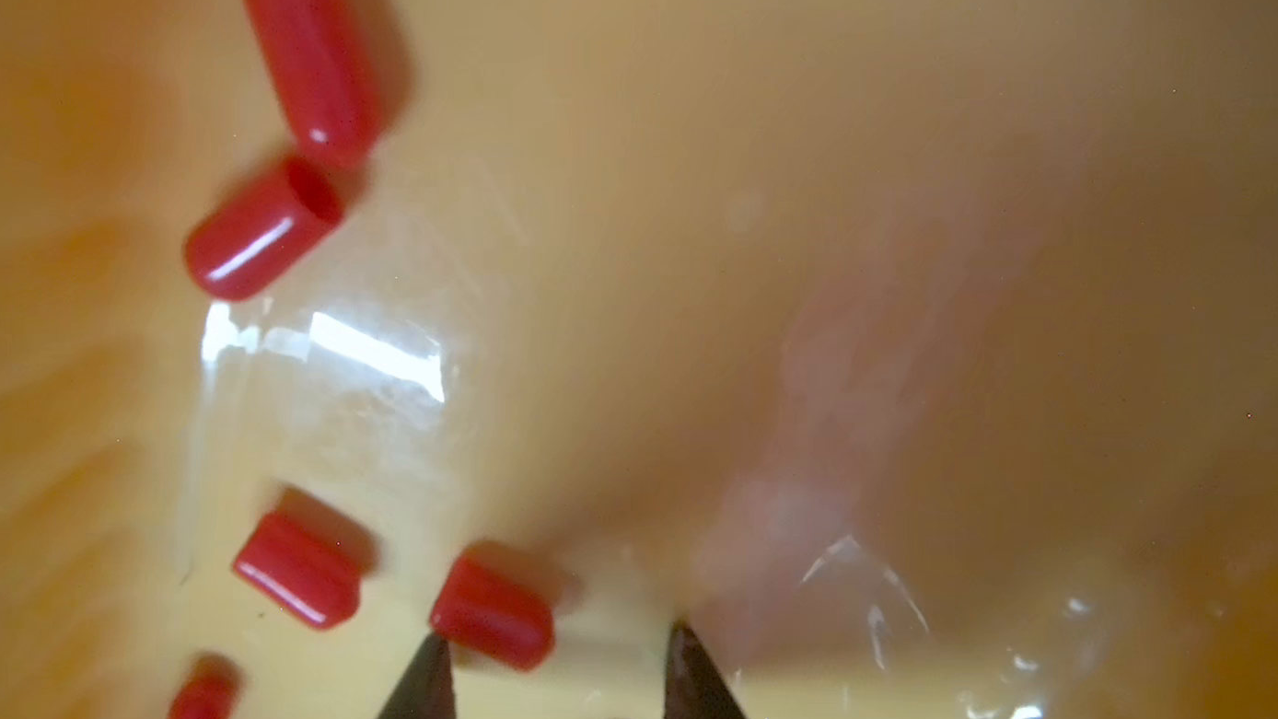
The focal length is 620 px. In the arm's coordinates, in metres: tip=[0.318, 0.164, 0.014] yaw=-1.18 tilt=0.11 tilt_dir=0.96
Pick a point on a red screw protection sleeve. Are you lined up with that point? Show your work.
Red screw protection sleeve: pixel (493, 616)
Going straight down, the gripper lands at: (560, 648)
Gap right in the image ≈ -0.008 m
Gap up in the image ≈ 0.011 m
Image right, in the arm's axes = (cos(yaw), sin(yaw)) = (cos(-1.18), sin(-1.18)) = (0.381, -0.925)
Image up, in the arm's axes = (-sin(yaw), cos(yaw)) = (0.925, 0.381)
Move = gap right × image right + gap up × image up = -0.008 × (0.381, -0.925) + 0.011 × (0.925, 0.381) = (0.007, 0.012) m
Target = tip + move = (0.318, 0.164) + (0.007, 0.012) = (0.325, 0.176) m
Distance to move = √(0.007² + 0.012²) = 0.014 m
Lined up (within 0.02 m)? 0.014 < 0.02, so yes
